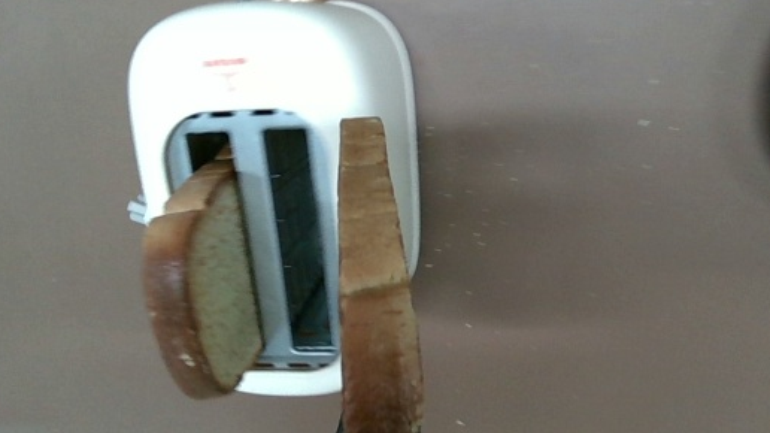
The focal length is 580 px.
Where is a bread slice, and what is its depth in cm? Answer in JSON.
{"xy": [199, 285], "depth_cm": 26.0}
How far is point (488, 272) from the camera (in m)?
0.477
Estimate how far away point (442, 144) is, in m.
0.447
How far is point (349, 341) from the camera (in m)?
0.123
